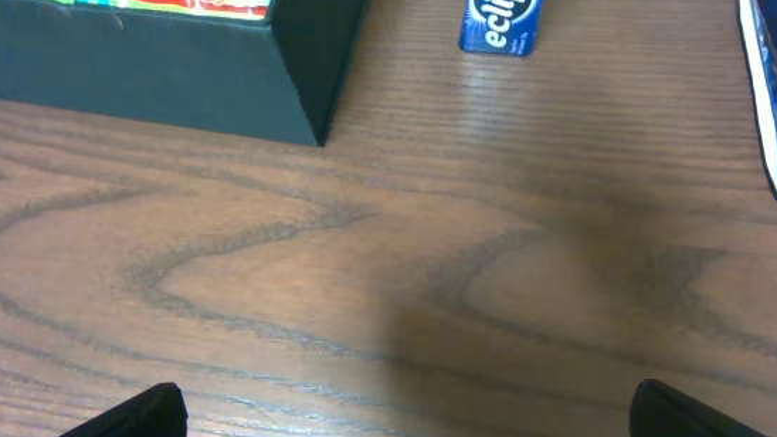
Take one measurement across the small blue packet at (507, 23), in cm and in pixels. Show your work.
Real size ≈ 3.5 cm
Edges: (464, 20), (536, 26)
Apparent size = √((536 - 464)² + (26 - 20)²) = 72 px
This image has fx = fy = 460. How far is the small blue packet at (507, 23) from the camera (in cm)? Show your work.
Distance = focal length · real size / apparent size = 460 · 3.5 / 72 = 22.4 cm
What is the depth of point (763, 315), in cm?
18.9
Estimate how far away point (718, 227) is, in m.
0.20
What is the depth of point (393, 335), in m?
0.20
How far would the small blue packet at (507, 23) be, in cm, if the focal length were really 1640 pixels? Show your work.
Distance = focal length · real size / apparent size = 1640 · 3.5 / 72 = 79.7 cm
